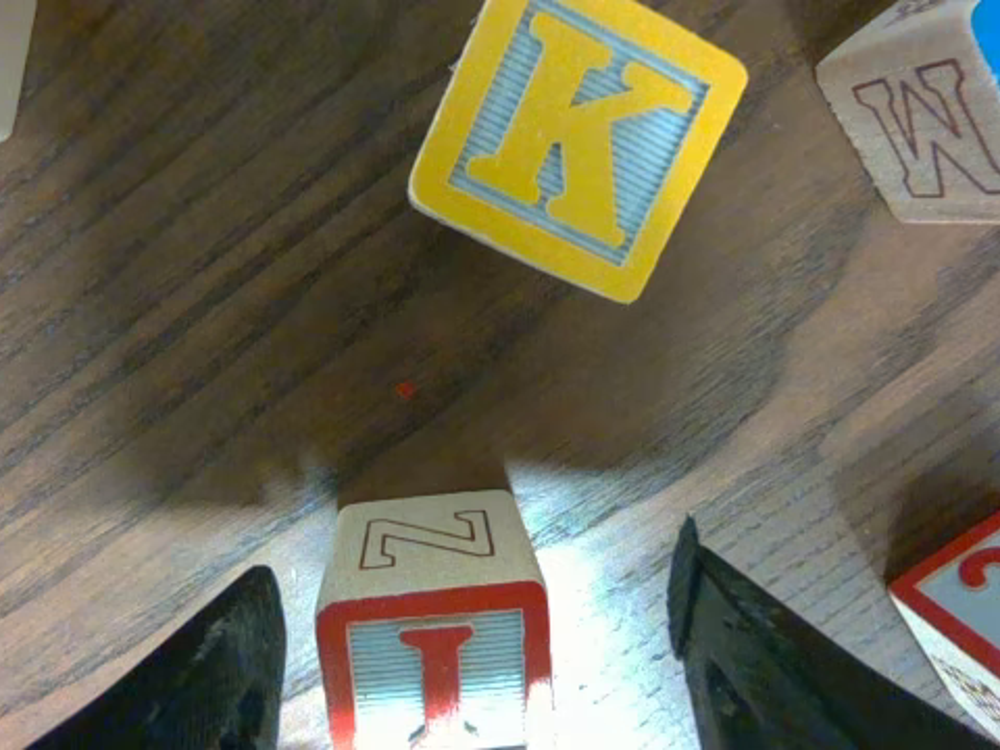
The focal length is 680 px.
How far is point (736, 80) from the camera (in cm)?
7.6
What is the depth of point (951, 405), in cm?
12.0
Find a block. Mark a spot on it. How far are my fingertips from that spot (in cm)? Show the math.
Where the fingertips would meet: at (463, 620), depth ≈ 9.5 cm
Block: at (592, 94), depth ≈ 7.5 cm
Ahead = object depth - fingertip depth = 7.5 - 9.5 = -2.0 cm
Right of the fingertips ≈ 1.4 cm
Down from the fingertips ≈ -6.6 cm
Straight-line distance = √(ahead² + right² + down²) = √((-2.0)² + 1.4² + (-6.6)²) = 7.0 cm
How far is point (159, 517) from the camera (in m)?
0.11
